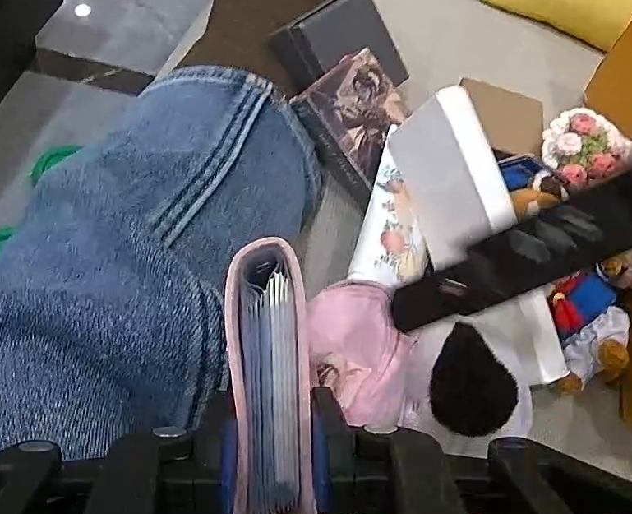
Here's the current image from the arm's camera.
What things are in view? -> There are jeans, a pink-edged holder with clear sleeves, a pink pouch, dark and white boxes, stuffed toys, pink and white flowers, a long black object and part of something yellow.
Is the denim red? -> No, the denim is blue.
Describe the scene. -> A gripper holds a pink-edged holder filled with clear sleeves, beside someone's denim-covered leg. To the right is a clutter of boxes, a pink pouch, stuffed toys and a bunch of pink and white flowers. A long black object cuts across the right side.
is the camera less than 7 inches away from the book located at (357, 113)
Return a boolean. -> false
